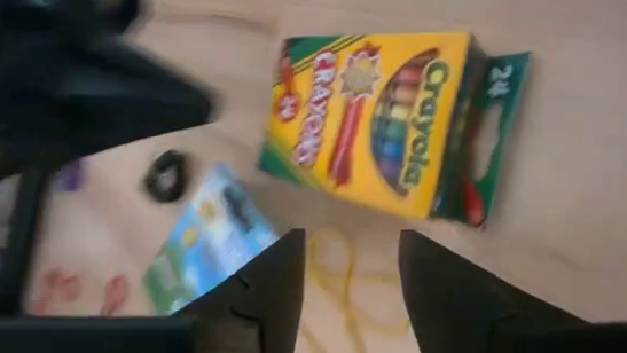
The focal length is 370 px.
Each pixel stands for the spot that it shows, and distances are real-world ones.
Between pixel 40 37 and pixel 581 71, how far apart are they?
0.688 feet

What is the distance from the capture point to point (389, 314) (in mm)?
174

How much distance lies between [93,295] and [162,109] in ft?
0.999

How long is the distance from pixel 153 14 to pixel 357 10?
0.753 feet

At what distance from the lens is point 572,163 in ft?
0.435

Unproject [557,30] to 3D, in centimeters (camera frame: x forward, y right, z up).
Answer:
(13.9, 9.4, 5.6)

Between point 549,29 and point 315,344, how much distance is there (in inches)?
7.23

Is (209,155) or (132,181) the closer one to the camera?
(209,155)

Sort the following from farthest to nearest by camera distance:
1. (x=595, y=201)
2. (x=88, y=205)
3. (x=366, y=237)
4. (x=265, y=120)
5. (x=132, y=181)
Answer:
1. (x=88, y=205)
2. (x=132, y=181)
3. (x=265, y=120)
4. (x=366, y=237)
5. (x=595, y=201)

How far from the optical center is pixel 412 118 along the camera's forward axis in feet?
0.480

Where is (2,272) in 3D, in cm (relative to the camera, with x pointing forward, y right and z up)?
(51.6, -42.6, -13.2)

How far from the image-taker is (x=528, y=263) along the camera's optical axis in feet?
0.456

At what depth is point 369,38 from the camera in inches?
6.35

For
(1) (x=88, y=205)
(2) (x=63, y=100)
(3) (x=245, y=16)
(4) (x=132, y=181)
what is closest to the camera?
(2) (x=63, y=100)

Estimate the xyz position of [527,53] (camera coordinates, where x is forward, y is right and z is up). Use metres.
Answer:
(0.144, 0.085, 0.049)

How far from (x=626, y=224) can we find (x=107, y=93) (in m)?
0.199

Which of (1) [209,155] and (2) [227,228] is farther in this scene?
(1) [209,155]

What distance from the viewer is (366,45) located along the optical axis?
16.2cm

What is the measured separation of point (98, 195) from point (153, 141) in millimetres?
114

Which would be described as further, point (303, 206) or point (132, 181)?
point (132, 181)

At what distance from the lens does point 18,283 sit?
0.497m

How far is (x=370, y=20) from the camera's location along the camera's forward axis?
19.3cm

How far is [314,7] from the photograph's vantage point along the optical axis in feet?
0.716
